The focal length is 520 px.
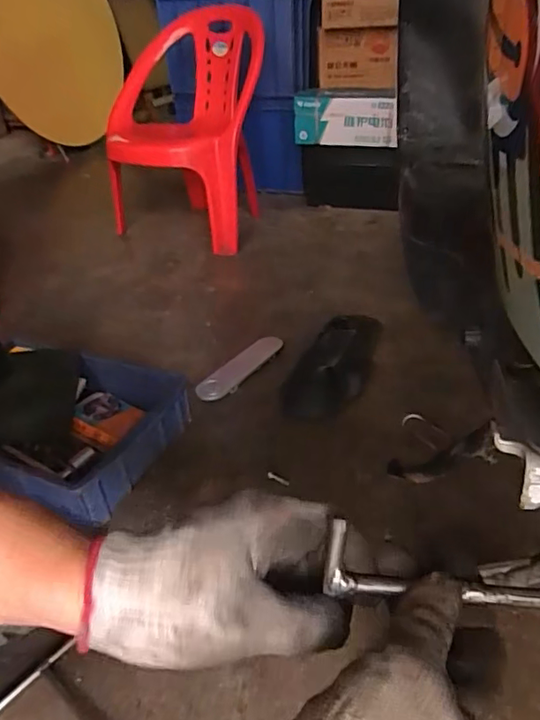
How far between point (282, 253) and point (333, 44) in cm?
67.5

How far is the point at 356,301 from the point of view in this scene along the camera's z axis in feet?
3.770

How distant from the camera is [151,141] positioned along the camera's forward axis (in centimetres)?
132.2

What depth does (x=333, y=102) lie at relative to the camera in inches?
57.15

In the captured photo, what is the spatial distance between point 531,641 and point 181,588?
0.441 m

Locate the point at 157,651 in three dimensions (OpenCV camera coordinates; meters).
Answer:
(-0.049, 0.129, 0.241)

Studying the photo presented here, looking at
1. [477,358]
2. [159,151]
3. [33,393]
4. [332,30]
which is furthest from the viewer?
[332,30]

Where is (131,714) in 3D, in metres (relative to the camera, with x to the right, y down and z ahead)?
(-0.125, 0.322, 0.500)

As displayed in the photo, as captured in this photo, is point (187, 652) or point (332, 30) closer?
point (187, 652)

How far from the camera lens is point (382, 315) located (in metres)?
1.090

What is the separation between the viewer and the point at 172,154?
1291mm

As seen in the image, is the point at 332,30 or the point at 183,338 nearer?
the point at 183,338

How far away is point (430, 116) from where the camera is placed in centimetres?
85.7

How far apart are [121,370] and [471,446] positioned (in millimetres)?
526

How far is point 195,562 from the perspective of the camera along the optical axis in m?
0.250

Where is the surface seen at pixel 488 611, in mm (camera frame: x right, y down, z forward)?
(108, 123, 257)

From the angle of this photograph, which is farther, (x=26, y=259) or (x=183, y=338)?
(x=26, y=259)

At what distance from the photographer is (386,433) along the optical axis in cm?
77.4

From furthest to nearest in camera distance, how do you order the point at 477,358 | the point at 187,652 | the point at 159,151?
the point at 159,151, the point at 477,358, the point at 187,652

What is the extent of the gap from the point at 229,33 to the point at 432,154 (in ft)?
2.891

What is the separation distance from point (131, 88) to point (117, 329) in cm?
82.7

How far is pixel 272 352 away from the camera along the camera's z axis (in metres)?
0.969

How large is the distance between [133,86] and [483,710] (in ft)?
5.478
